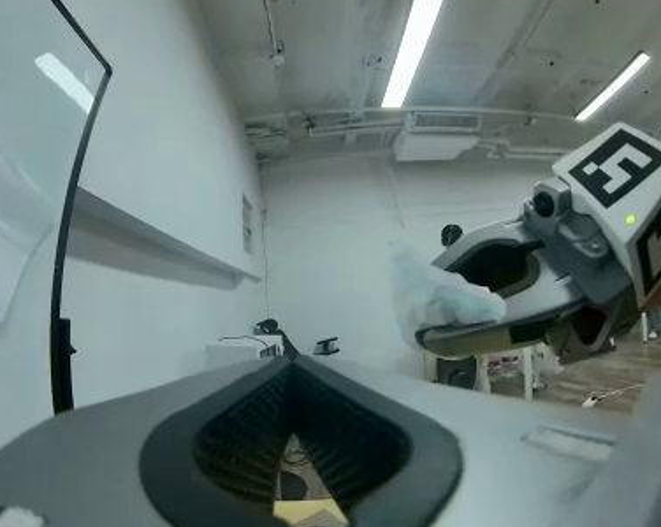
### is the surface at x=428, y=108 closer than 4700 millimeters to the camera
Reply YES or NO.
YES.

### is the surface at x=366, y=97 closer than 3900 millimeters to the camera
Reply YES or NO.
YES.

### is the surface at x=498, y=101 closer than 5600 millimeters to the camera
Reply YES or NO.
YES.

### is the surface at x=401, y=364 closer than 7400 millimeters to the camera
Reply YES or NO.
YES.

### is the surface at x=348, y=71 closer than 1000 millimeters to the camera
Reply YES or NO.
NO.

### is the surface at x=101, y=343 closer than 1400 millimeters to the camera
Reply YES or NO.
YES.

